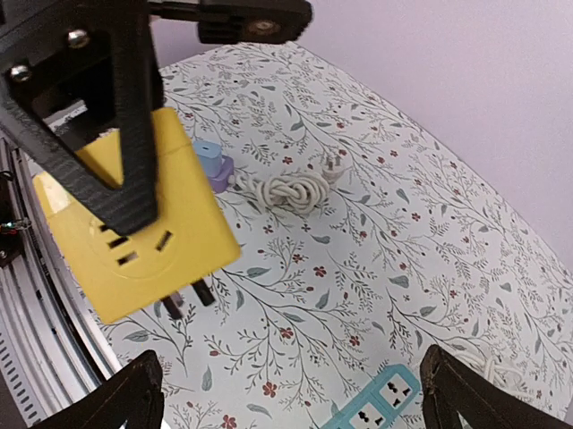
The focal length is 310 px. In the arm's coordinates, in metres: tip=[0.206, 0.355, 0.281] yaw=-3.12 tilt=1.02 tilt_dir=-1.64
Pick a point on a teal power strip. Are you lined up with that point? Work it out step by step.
Teal power strip: pixel (395, 388)
Going straight down, the gripper lands at: (258, 386)
Offset right in the image ~ 0.158 m
Offset up in the image ~ -0.013 m
Image right, in the arm's axes = (cos(yaw), sin(yaw)) = (cos(-3.12), sin(-3.12)) = (-1.000, -0.022)
Image up, in the arm's axes = (-sin(yaw), cos(yaw)) = (0.022, -1.000)
Move = offset right * image right + offset up * image up = 0.158 * (-1.000, -0.022) + (-0.013) * (0.022, -1.000) = (-0.158, 0.010) m
Goal = tip + move = (0.206, 0.355) + (-0.158, 0.010) = (0.048, 0.365) m
Length of the move = sqrt((-0.158)**2 + 0.010**2) = 0.158 m
Lined up (within 0.02 m)? 0.158 >= 0.02, so no
